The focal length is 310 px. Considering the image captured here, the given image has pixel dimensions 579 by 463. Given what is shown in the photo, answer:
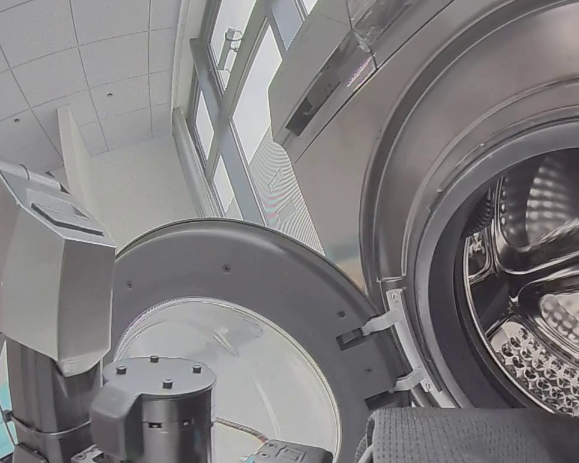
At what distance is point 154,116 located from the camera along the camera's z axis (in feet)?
12.822

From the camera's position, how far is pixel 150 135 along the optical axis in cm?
420.1

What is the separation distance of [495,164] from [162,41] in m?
3.511

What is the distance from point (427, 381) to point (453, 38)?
1.075 ft

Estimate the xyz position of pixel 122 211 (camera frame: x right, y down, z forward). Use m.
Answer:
(-2.017, -0.273, 3.783)

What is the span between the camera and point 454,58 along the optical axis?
173 mm

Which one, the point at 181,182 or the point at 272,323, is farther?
the point at 181,182

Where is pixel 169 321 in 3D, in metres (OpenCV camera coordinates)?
(-0.140, 0.096, 0.352)

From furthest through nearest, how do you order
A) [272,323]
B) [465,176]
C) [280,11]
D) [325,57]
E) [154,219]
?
[154,219] → [280,11] → [272,323] → [325,57] → [465,176]

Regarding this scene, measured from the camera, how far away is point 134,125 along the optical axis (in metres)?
3.873

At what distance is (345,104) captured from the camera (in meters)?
0.282

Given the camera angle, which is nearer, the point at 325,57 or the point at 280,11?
the point at 325,57

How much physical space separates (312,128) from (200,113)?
3.629m

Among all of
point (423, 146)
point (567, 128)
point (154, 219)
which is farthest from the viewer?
point (154, 219)

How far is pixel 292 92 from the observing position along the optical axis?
0.354 metres

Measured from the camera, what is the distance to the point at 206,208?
12.589 ft

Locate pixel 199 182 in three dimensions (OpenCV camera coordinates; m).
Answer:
(-1.097, -0.589, 3.915)

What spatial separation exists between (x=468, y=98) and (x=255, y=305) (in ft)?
0.890

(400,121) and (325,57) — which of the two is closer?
(400,121)

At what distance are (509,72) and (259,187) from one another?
2.486 metres

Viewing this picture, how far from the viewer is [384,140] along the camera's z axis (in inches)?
9.98

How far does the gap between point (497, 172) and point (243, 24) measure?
7.650 ft

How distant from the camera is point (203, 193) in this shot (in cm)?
389.7
